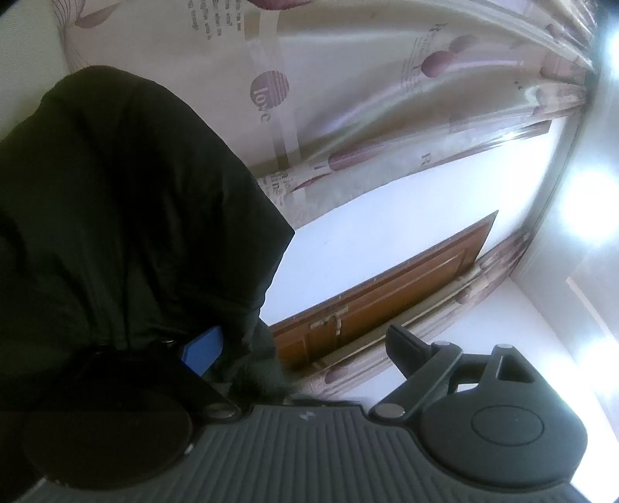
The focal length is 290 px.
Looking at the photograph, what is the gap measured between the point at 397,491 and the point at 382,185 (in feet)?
2.749

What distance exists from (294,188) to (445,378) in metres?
0.579

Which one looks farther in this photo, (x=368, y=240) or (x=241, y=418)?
(x=368, y=240)

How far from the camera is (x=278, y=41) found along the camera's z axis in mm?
390

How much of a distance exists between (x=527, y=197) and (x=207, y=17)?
5.994ft

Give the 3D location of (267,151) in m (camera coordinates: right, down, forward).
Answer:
(-0.083, -0.218, 0.582)

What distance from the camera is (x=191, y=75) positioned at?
394 millimetres

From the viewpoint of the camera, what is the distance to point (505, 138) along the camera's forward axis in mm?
874

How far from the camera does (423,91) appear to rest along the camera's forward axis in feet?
2.114

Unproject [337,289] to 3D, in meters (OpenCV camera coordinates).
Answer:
(0.121, 0.140, 1.120)

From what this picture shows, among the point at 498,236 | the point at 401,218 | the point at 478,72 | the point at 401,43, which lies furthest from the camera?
the point at 498,236

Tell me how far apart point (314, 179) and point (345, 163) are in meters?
0.081

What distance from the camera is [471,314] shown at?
1684 mm

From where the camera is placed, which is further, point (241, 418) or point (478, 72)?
point (478, 72)

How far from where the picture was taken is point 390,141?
0.626 m

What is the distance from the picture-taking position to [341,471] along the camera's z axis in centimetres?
4.2

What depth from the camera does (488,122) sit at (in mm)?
705

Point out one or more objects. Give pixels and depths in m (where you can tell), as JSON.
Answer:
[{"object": "white wall", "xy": [368, 232], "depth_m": 0.963}, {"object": "brown wooden door", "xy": [387, 302], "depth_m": 1.354}, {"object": "black garment", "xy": [128, 217]}, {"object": "pale curtain", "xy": [348, 116], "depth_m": 0.597}]
